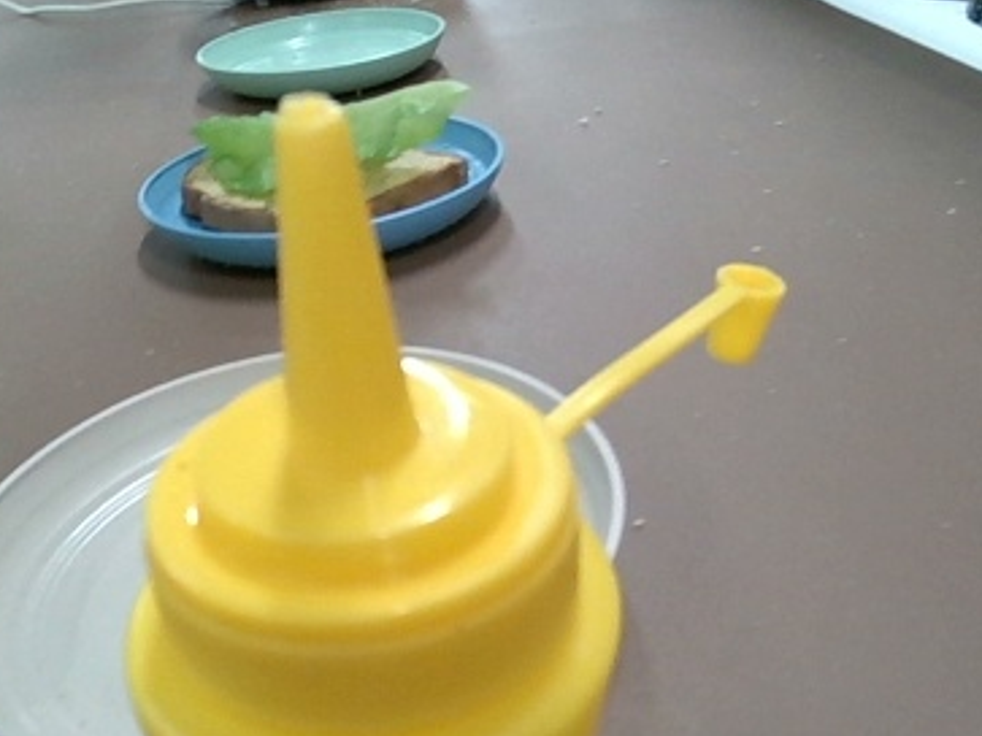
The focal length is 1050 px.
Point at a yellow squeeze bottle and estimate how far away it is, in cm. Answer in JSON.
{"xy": [380, 610], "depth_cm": 7.1}
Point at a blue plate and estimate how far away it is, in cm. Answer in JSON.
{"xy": [198, 242], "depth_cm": 51.4}
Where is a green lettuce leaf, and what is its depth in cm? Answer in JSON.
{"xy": [390, 123], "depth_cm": 53.3}
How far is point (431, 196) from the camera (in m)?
0.558
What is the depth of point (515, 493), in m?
0.077
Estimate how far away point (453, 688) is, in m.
0.075
